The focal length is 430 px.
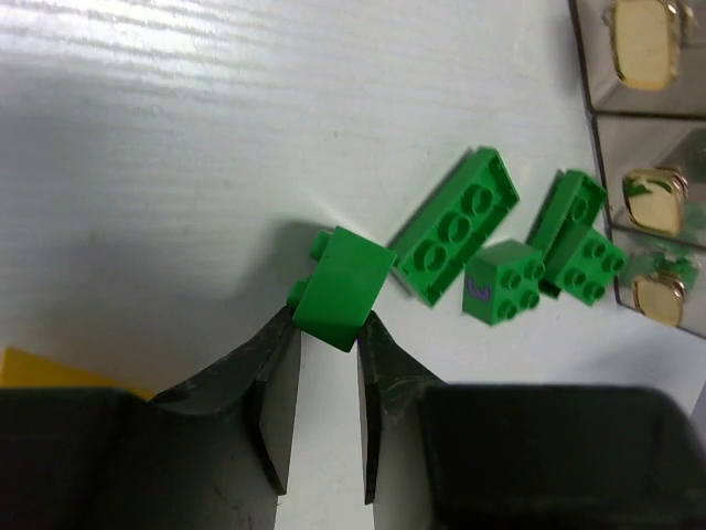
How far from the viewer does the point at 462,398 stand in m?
0.034

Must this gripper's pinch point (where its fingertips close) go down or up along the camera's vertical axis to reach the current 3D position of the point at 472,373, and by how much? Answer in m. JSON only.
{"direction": "down", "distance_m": 0.041}

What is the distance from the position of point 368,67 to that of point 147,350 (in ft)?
0.388

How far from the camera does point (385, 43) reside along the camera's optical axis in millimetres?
146

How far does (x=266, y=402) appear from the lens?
0.086m

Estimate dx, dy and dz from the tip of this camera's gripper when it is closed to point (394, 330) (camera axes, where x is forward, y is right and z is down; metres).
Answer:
(0.046, 0.028, 0.011)

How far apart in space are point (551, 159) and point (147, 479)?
22.3cm

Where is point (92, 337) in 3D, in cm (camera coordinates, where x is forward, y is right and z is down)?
(12.8, -7.5, 2.0)

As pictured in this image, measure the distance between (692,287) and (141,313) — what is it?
0.284 m

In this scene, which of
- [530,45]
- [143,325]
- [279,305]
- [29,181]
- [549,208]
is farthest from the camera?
[549,208]

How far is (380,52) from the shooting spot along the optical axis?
0.479ft

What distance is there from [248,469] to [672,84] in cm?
21.3

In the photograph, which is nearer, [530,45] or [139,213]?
[139,213]

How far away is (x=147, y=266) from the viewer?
0.129 metres

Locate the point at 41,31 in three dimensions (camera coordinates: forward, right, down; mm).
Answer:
(99, -70, -55)

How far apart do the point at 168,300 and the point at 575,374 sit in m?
0.291

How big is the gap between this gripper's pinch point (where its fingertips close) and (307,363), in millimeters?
35

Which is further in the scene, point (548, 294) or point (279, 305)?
point (548, 294)

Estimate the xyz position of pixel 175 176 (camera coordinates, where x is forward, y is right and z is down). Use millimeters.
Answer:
(125, -49, -27)

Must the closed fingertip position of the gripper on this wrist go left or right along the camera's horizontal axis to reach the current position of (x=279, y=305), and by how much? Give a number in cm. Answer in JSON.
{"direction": "left", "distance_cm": 1.9}

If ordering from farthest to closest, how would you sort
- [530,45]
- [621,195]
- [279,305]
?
[621,195] → [530,45] → [279,305]

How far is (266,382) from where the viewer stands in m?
0.086

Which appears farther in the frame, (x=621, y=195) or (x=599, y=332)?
(x=599, y=332)

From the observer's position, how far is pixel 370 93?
5.87 inches

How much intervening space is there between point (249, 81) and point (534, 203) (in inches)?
6.14

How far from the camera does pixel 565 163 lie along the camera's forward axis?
221mm

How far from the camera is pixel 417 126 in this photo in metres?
0.164
